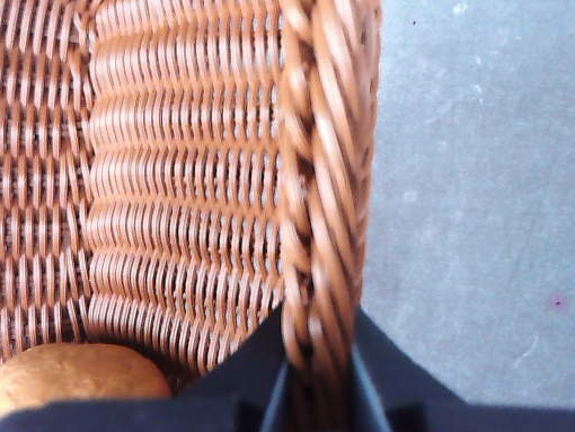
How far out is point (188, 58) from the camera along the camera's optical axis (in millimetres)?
187

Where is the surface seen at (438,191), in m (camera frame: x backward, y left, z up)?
(-0.369, -0.111, 0.018)

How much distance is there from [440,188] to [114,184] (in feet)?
0.79

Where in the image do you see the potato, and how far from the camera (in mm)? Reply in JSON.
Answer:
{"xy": [61, 381], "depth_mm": 177}

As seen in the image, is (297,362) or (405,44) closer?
(297,362)

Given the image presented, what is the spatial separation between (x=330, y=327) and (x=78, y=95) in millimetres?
177

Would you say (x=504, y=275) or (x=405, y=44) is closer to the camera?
(x=504, y=275)

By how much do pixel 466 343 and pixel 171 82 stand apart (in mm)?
239

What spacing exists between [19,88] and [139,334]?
112 millimetres

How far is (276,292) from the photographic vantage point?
16.2cm

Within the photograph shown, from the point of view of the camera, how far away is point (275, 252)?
0.16 metres

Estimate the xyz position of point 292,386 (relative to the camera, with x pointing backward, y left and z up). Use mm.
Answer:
(-92, -1, -31)

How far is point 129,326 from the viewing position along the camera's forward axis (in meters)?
0.21

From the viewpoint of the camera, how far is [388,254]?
367mm

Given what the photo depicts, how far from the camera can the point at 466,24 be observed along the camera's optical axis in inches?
16.60

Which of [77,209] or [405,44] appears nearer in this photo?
[77,209]

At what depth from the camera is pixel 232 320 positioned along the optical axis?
0.572 feet

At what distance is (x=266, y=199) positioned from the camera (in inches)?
6.55
